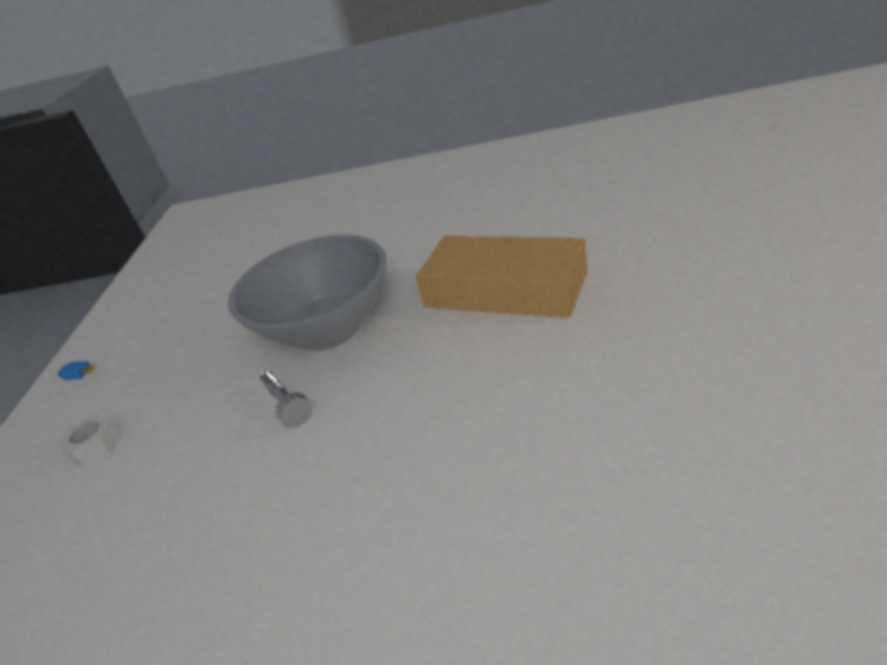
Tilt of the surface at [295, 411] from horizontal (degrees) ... 89
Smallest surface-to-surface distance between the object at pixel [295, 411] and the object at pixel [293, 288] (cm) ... 1.8
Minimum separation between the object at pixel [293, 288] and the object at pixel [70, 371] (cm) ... 12.0
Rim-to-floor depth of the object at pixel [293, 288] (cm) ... 3.3
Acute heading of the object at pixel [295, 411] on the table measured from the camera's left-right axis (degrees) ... 54
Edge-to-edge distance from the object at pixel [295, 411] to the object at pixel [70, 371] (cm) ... 14.3
